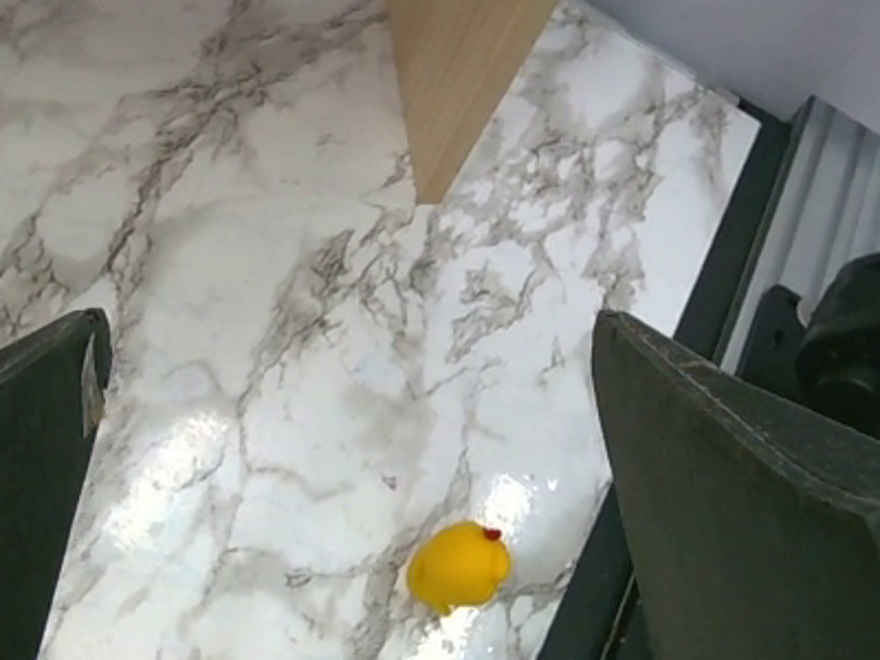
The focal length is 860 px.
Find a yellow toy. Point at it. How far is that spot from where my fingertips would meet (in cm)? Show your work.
Where the fingertips would meet: at (347, 333), depth ≈ 14.9 cm
Yellow toy: at (458, 566), depth ≈ 39.9 cm
Forward = object depth - fingertip depth = 39.9 - 14.9 = 25.0 cm
Right of the fingertips ≈ 4.1 cm
Down from the fingertips ≈ 14.0 cm
Straight-line distance = sqrt(forward^2 + right^2 + down^2) = sqrt(25.0^2 + 4.1^2 + 14.0^2) = 28.9 cm
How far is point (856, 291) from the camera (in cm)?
44.4
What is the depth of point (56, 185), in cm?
49.7
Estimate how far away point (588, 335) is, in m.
0.54
